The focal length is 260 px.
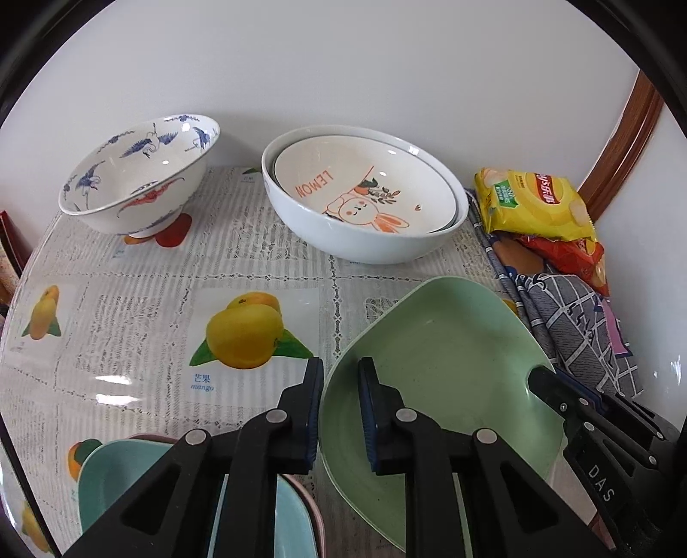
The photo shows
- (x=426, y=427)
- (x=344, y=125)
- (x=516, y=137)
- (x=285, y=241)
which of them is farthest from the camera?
(x=516, y=137)

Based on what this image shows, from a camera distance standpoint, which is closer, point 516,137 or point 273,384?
point 273,384

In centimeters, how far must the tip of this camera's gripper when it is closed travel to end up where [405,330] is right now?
4.2

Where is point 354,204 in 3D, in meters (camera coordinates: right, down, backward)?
(0.016, -0.099, -0.265)

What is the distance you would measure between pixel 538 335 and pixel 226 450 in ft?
0.898

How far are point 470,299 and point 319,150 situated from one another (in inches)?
8.89

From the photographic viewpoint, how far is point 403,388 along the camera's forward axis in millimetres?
134

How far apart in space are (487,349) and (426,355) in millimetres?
47

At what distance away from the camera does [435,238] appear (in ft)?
0.596

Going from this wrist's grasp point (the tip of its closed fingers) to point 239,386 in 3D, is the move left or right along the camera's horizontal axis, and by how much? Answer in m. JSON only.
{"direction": "left", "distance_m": 0.067}

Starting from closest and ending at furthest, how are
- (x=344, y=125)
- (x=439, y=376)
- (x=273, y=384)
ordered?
(x=439, y=376), (x=273, y=384), (x=344, y=125)

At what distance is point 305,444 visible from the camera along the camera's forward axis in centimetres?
6.9

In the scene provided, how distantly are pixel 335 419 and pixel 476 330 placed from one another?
106 mm

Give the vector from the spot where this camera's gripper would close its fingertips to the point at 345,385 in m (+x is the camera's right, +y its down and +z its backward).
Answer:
(0.003, 0.004, 0.016)

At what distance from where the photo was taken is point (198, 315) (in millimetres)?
181

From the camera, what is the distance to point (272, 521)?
4.4 centimetres

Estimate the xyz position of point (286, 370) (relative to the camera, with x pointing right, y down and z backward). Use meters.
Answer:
(-0.037, 0.050, -0.177)

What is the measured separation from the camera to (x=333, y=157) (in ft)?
0.896

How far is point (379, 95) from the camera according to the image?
0.250 meters

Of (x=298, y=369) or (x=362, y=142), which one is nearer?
(x=298, y=369)

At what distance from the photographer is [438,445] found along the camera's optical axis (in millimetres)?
63

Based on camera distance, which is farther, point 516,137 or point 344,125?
point 516,137

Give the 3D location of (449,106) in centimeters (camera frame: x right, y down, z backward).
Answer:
(14.7, -25.6, -25.9)

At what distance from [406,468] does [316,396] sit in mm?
40

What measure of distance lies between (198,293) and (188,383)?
7.3 cm

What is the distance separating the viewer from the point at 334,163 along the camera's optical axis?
0.908 ft

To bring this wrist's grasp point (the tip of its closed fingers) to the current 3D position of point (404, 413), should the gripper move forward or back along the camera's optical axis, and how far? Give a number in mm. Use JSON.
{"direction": "back", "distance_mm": 52}
